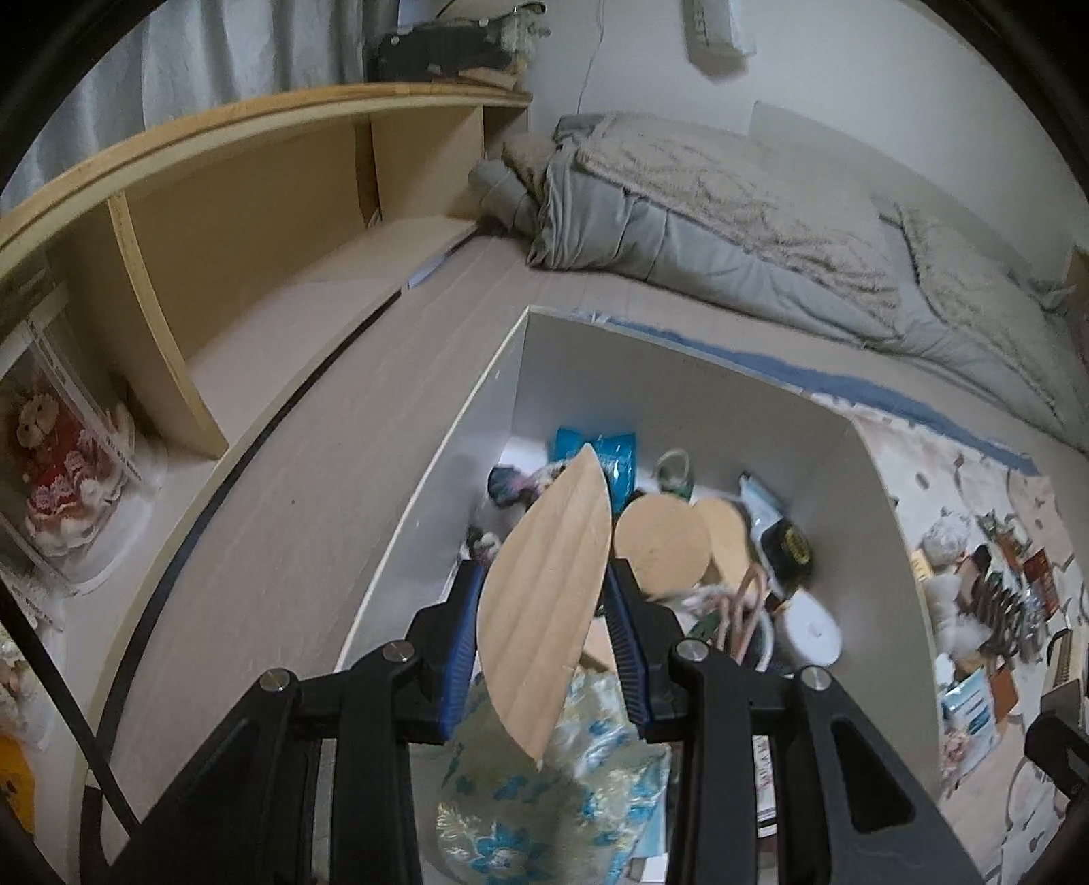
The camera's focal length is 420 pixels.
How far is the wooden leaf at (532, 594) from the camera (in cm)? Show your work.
True size ≈ 3.1 cm
Edge pixels: (486, 579), (592, 613)
Size in pixels = √((592 - 486)² + (613 - 579)²) = 111 px
Distance from the camera = focal length · true size / size in pixels = 420 · 3.1 / 111 = 11.7 cm
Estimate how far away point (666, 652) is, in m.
0.08
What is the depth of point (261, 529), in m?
0.28
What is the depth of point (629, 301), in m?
0.57
